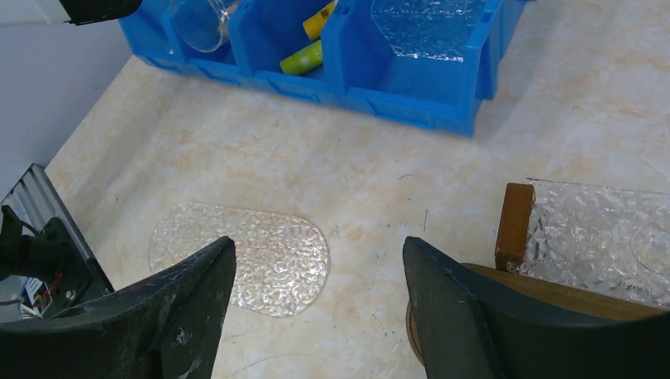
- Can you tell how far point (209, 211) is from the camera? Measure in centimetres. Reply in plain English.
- From the viewpoint of this photo, point (209, 211) is 49.9 cm away.
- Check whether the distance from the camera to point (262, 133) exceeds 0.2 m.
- yes
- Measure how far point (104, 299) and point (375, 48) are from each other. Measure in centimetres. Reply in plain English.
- Point (104, 299) and point (375, 48) are 40.3 cm apart.
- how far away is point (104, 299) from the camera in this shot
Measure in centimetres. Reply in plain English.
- In this image, the depth of point (104, 299) is roughly 8.2 cm.
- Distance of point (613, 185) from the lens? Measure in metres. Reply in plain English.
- The distance between the lens and point (613, 185) is 0.314 m.
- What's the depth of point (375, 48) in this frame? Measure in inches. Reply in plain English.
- The camera is separated from point (375, 48) by 16.6 in.
